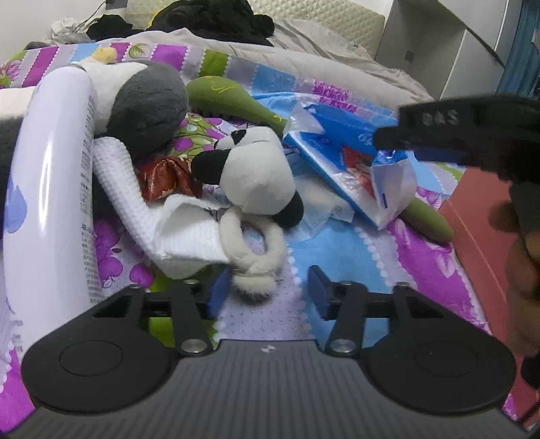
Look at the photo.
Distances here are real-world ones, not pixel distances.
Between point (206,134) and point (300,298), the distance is 215mm.
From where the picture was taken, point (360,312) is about 76mm away.
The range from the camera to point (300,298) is 166mm.
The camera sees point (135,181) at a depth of 169mm.
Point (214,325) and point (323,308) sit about 75mm from each other.
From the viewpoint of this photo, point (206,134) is 285mm away.
